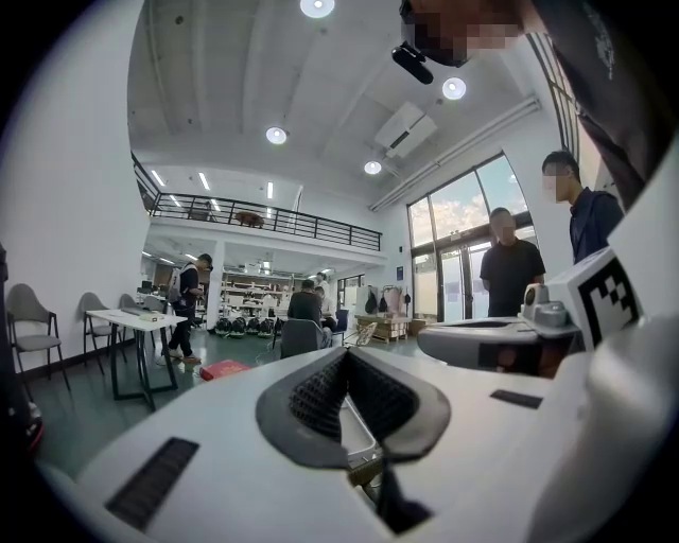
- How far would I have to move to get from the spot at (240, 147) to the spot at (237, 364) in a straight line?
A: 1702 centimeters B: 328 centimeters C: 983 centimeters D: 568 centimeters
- D
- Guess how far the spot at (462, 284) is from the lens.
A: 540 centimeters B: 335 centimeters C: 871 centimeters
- B
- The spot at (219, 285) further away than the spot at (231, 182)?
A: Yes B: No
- B
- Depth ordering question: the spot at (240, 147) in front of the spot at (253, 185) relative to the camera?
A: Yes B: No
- A
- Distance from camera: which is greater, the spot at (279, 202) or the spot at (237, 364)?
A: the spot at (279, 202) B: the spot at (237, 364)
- A
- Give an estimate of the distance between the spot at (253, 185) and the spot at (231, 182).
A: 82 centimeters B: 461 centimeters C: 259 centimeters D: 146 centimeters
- A
